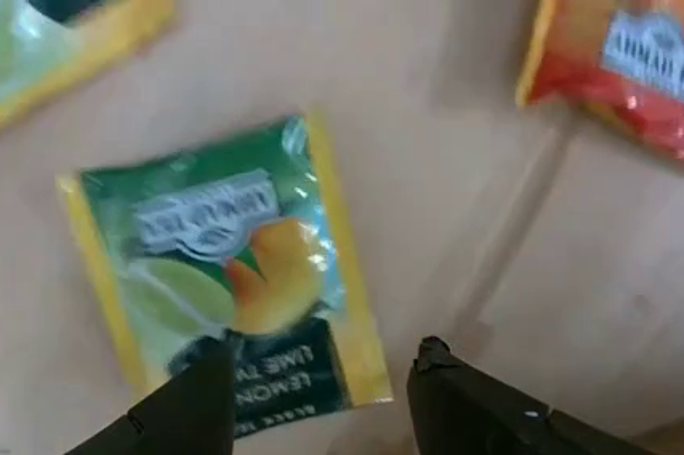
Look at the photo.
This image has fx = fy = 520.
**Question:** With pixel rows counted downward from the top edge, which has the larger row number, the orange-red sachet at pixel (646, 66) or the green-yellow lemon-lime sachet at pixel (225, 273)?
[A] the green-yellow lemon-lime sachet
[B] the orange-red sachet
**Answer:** [A]

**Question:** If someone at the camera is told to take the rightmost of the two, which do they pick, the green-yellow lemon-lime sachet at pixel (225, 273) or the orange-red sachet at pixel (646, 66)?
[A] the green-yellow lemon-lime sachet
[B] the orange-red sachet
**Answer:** [B]

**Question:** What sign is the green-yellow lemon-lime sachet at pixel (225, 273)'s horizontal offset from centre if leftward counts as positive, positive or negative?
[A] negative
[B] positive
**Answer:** [B]

